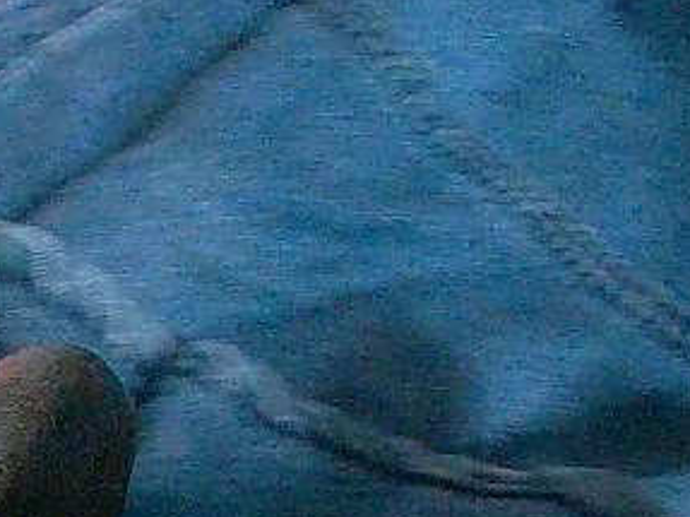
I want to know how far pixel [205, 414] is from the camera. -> Roughly 14.9 centimetres.
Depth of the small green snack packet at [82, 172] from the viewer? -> I don't see a small green snack packet.
